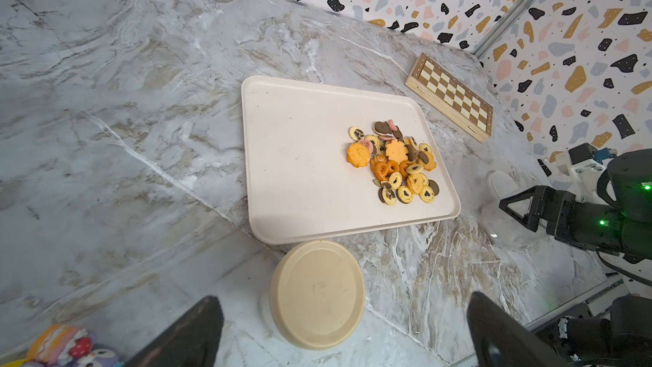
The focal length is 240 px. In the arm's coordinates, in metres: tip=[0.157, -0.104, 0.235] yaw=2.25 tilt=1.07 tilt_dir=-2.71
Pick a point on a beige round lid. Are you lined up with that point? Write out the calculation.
Beige round lid: pixel (317, 289)
Spot straight below the gripper: (283, 316)
Gap right in the picture ≈ 0.026 m
Gap up in the picture ≈ 0.019 m
Picture right, in the arm's axes = (cos(yaw), sin(yaw)) = (cos(2.25), sin(2.25)) = (-0.628, 0.778)
Picture up, in the arm's axes = (-sin(yaw), cos(yaw)) = (-0.778, -0.628)
Move = gap right · picture right + gap up · picture up = 0.026 · (-0.628, 0.778) + 0.019 · (-0.778, -0.628) = (-0.031, 0.008) m
Goal = tip + move = (0.157, -0.104) + (-0.031, 0.008) = (0.126, -0.096) m
Length of the move = √((-0.031)² + 0.008²) = 0.032 m
Lined up (within 0.02 m)? 0.032 ≥ 0.02, so no
